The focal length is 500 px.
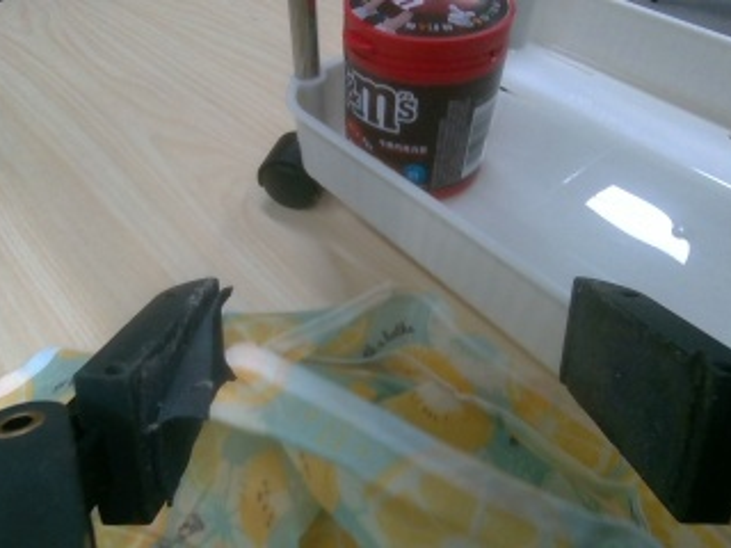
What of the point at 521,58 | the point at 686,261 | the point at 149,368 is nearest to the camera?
the point at 149,368

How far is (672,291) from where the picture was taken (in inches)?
8.40

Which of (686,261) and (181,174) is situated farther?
(181,174)

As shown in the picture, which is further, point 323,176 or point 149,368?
point 323,176

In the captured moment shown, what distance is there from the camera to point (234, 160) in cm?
30.6

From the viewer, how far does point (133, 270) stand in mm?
249

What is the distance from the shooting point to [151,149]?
31.1cm

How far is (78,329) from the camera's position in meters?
0.226

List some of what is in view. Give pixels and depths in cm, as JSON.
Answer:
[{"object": "red candy canister", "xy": [426, 92], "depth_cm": 18.5}]

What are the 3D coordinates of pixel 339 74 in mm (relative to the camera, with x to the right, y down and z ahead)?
(-13, -96, 237)

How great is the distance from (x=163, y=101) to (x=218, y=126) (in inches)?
2.13

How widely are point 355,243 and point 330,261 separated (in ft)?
0.059

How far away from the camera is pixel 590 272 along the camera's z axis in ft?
0.706

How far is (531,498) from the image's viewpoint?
4.31 inches

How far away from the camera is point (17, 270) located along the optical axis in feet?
0.810

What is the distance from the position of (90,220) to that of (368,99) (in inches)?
6.95

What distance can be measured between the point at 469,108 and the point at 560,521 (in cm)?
14.6

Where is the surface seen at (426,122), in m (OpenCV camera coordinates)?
(0.023, -0.059, 0.194)
